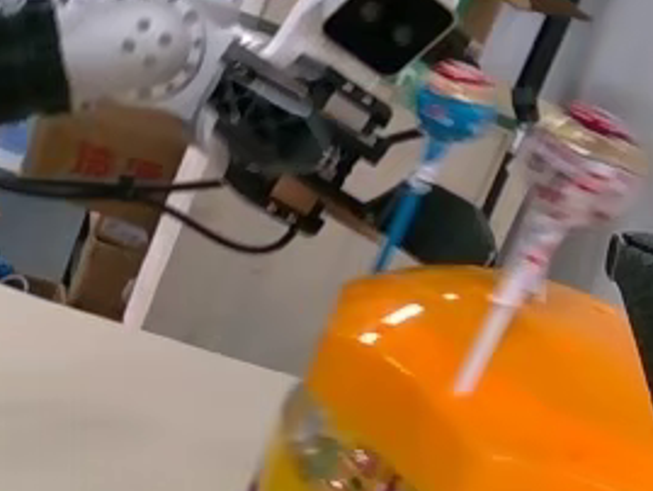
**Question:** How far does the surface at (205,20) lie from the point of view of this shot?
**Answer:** I'd say 40.9 centimeters.

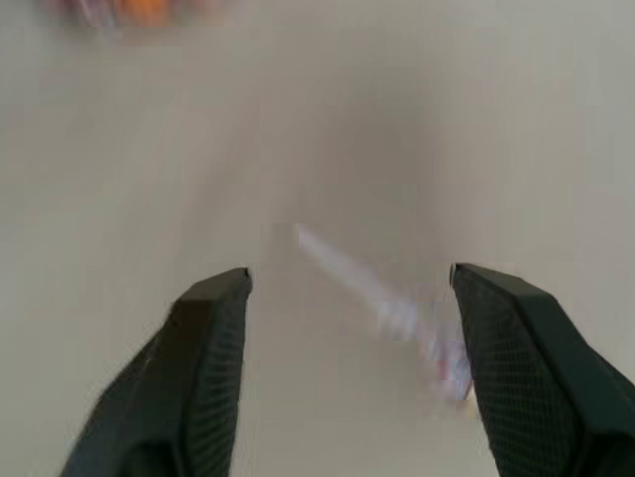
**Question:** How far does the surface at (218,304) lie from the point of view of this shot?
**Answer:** I'd say 7.6 centimeters.

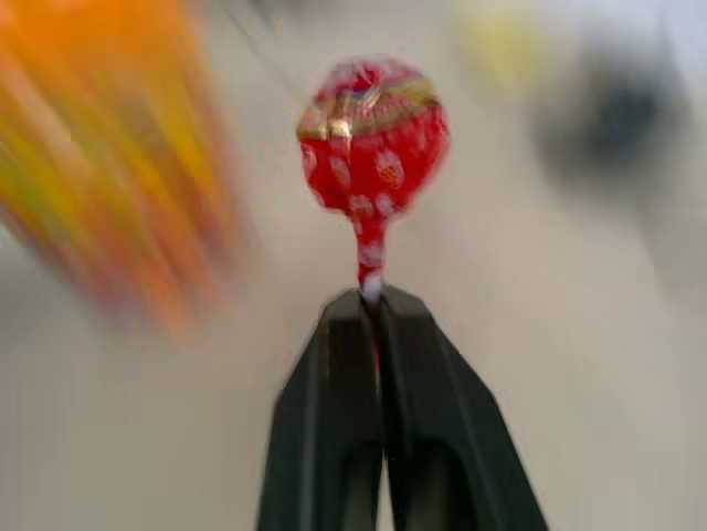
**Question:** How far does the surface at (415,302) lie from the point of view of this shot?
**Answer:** I'd say 8.8 centimeters.

